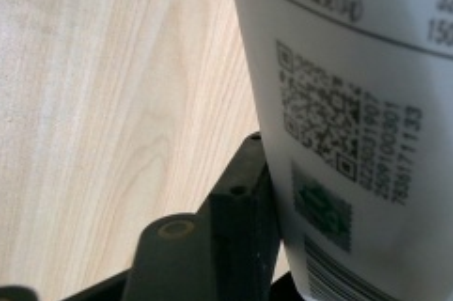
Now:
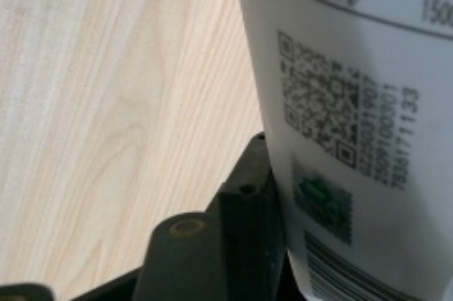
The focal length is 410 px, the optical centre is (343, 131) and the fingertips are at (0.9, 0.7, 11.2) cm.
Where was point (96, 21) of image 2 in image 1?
[119, 36]
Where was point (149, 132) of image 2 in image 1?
[174, 144]
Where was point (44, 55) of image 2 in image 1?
[70, 72]
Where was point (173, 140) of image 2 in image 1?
[198, 151]
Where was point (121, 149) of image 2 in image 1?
[148, 162]
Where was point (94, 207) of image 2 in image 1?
[125, 221]
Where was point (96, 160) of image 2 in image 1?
[125, 174]
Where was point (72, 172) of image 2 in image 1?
[102, 187]
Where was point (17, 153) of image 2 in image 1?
[50, 171]
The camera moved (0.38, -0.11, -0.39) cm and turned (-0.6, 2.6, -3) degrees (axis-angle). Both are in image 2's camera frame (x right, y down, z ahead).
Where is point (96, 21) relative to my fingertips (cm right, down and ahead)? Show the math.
In image 1: (119, 36)
Lens distortion: small
Corrected for the turn = (119, 36) rotated by (0.6, -2.6, 3) degrees = (99, 16)
Shift in y = 16 − 21 = -5 px, too small to triangulate
Depth ≈ 17.9 cm
Right of the camera = (x − centre x) × depth / focal length = (96 − 343) × 17.9 / 410 = -10.8 cm
Down from the camera = (y − centre y) × depth / focal length = (21 − 131) × 17.9 / 410 = -4.8 cm
From the fingertips = (right, down, depth) − fingertips = (-10.8, -4.8, 17.9) − (0.9, 0.7, 11.2) = (-11.7, -5.5, 6.7) cm
Between the fingers? no
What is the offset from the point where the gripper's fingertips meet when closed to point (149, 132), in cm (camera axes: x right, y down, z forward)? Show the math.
In image 1: (174, 144)
Lens distortion: small
Corrected for the turn = (174, 144) rotated by (0.6, -2.6, 3) degrees = (151, 130)
Shift in x = 151 − 149 = 2 px, too small to triangulate
Depth ≈ 24.0 cm
Right of the camera = (x − centre x) × depth / focal length = (149 − 343) × 24.0 / 410 = -11.4 cm
Down from the camera = (y − centre y) × depth / focal length = (132 − 131) × 24.0 / 410 = 0.1 cm
From the fingertips = (right, down, depth) − fingertips = (-11.4, 0.1, 24.0) − (0.9, 0.7, 11.2) = (-12.3, -0.6, 12.8) cm
Between the fingers? no
